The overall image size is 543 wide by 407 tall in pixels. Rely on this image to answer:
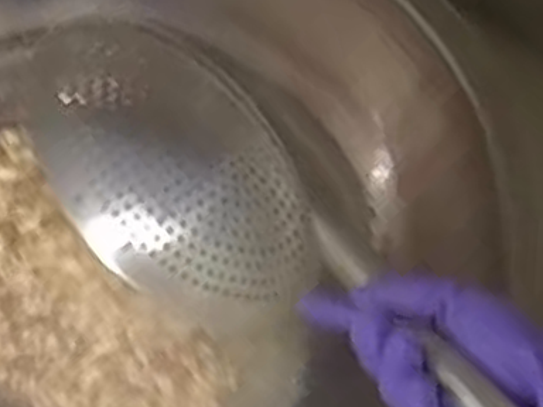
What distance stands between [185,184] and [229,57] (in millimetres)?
192

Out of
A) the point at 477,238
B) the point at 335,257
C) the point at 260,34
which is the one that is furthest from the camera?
the point at 260,34

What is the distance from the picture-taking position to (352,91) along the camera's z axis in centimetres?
91.2

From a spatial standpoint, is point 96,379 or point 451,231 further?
point 96,379

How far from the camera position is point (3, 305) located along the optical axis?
0.905 metres

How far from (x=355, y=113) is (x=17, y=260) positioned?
1.143 ft

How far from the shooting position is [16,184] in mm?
977

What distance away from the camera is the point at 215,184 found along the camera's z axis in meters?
0.820

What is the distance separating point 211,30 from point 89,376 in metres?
0.355

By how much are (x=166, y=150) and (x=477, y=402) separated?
393 mm

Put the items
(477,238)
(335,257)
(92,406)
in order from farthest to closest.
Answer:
(92,406), (477,238), (335,257)

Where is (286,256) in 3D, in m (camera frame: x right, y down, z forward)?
(0.012, 0.042, 0.781)

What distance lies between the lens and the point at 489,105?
873 millimetres

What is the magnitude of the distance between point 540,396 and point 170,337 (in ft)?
1.456

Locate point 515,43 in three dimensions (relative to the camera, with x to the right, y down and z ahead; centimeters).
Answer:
(21.1, -13.9, 88.3)

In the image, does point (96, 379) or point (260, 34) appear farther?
point (260, 34)

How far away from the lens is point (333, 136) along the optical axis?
3.045ft

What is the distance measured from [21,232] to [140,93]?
227mm

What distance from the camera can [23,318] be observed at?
89.6 centimetres

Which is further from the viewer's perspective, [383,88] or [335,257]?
[383,88]

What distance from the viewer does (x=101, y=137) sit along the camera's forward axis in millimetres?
830

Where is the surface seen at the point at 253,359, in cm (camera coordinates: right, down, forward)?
(-1.5, 13.7, 85.9)

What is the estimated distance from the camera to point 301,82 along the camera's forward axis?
941 millimetres
